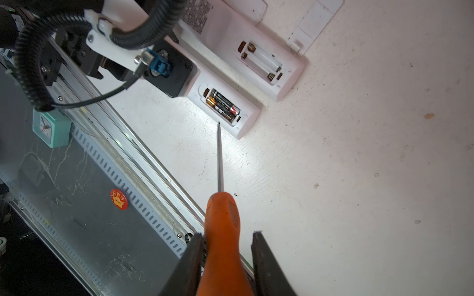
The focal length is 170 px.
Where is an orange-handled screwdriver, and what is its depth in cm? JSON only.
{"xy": [221, 218], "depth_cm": 9.5}
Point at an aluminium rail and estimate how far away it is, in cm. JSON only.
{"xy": [133, 143], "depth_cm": 31.7}
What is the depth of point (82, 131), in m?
0.34
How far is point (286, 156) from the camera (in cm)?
23.6
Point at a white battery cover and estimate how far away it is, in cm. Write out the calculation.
Location: (315, 22)
Opposite edges: (305, 15), (322, 29)
Size in pixels = sqrt((322 - 305)^2 + (29 - 15)^2) = 22 px
Real size: about 2.4 cm
Depth = focal length * real size / size in pixels = 170 * 2.4 / 22 = 18.5 cm
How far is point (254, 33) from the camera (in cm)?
18.9
